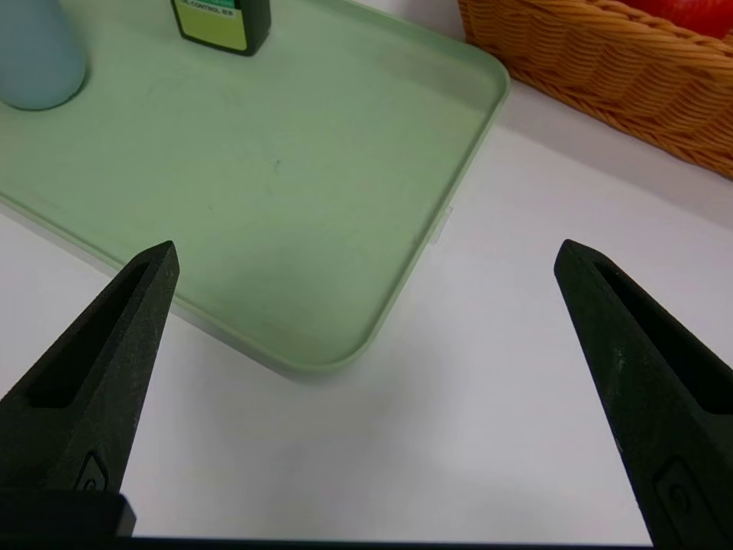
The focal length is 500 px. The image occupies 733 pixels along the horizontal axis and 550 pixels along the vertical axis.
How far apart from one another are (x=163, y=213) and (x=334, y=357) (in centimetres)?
13.6

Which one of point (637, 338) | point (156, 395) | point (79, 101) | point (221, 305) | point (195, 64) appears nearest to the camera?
point (637, 338)

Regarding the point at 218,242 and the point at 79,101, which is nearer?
the point at 218,242

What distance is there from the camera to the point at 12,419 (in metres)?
0.064

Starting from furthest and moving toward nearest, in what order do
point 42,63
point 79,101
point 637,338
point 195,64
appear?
point 195,64 → point 79,101 → point 42,63 → point 637,338

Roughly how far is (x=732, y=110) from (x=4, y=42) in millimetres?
414

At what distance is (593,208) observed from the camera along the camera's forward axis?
1.059 ft

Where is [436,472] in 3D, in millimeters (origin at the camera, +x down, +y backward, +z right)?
(95, -241, 33)

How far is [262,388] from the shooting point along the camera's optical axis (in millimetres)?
251

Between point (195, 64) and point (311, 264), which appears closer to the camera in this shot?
point (311, 264)

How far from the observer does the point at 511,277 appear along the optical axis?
0.966 ft

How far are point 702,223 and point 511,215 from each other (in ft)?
0.390

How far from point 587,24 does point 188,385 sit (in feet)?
0.943

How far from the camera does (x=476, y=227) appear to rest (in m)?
0.309

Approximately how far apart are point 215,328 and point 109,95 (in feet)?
0.636

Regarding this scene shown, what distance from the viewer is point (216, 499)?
22.5cm

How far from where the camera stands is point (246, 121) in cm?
32.7

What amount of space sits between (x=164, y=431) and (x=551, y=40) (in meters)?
0.320

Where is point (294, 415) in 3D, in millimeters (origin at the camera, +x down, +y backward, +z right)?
(71, -247, -37)

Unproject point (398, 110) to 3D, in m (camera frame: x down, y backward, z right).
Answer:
(-0.113, -0.344, 0.022)

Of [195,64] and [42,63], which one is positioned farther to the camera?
[195,64]

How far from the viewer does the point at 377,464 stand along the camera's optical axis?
240 mm

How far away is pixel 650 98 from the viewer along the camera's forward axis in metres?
0.319
